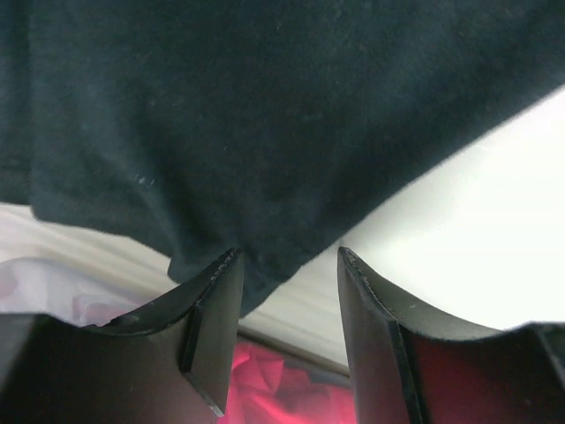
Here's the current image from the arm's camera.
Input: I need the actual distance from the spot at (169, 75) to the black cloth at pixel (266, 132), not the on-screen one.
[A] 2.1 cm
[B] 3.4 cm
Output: B
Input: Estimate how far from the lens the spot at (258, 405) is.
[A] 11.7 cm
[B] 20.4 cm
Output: B
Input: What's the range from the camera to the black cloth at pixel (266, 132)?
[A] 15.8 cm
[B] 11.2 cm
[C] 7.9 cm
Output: B
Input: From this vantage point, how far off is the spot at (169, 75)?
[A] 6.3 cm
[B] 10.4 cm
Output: B
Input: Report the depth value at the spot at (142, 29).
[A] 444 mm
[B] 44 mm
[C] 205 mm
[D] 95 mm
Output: D
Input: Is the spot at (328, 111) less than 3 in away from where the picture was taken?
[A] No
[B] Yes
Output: A
